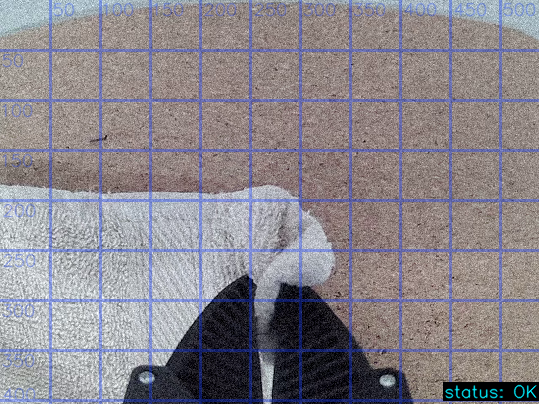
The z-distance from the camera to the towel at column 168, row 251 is 0.127 meters.
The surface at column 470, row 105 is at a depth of 0.130 meters.
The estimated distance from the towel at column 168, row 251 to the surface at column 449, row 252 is 0.080 meters.
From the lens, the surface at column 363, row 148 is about 0.129 meters away.
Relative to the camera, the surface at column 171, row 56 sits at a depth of 0.134 meters.
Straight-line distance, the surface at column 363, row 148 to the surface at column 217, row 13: 0.064 meters.
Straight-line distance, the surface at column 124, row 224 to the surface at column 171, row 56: 0.054 meters.
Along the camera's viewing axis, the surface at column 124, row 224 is 0.128 meters out.
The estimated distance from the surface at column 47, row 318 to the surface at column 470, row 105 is 0.148 meters.
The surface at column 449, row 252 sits 0.126 meters from the camera.
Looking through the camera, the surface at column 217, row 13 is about 0.136 meters away.
